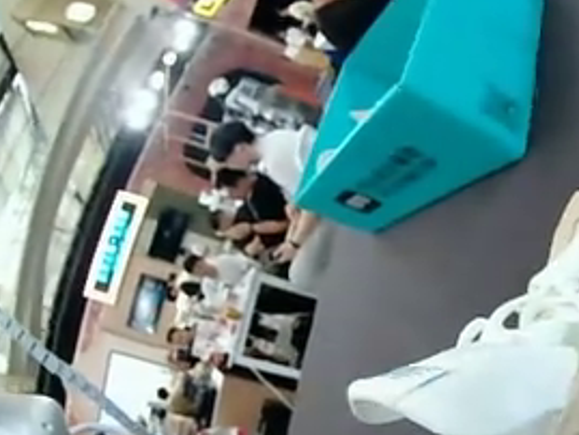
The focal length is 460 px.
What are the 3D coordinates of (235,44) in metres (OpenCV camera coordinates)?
(-0.912, -2.528, 6.288)

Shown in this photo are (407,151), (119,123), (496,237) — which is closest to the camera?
(496,237)

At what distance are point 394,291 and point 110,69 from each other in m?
6.837

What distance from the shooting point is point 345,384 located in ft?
2.025

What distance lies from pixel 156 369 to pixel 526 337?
22.436 ft

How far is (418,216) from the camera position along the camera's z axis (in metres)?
0.580

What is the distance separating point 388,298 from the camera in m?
0.581

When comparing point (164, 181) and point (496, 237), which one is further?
point (164, 181)

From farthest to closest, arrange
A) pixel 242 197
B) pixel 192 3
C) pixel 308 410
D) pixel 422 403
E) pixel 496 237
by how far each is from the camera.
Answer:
1. pixel 192 3
2. pixel 242 197
3. pixel 308 410
4. pixel 496 237
5. pixel 422 403

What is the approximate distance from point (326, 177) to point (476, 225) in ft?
0.701

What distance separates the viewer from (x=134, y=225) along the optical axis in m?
6.587

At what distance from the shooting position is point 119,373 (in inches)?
245.20

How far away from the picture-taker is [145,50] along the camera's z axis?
6232 mm

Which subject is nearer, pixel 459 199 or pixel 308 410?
pixel 459 199

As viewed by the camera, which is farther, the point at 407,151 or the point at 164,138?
the point at 164,138

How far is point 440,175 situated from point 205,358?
279.3 centimetres

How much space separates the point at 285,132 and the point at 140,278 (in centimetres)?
480.8

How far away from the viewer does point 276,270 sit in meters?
2.803

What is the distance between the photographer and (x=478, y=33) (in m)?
0.414

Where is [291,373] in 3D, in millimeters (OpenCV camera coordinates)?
(-6, 914, 2590)

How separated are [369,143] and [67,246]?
704.1cm

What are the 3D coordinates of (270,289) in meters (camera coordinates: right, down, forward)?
(-0.120, 0.433, 2.763)

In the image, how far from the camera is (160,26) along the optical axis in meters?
6.157
